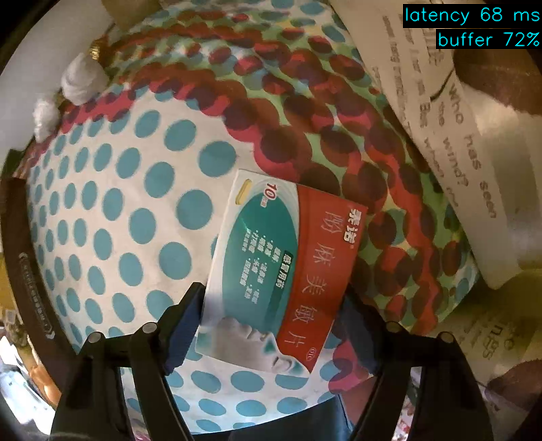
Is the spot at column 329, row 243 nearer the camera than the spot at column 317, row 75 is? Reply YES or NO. YES.
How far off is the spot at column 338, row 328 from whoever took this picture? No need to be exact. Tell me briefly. Roughly 0.12 metres from the viewpoint.
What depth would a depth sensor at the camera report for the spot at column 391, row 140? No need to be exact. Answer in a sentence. I'd say 0.12 metres.
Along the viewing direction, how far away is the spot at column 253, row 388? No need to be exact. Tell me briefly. Roughly 0.12 metres.
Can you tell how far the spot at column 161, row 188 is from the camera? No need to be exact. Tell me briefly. Approximately 0.12 metres.
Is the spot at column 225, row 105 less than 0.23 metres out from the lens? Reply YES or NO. YES.
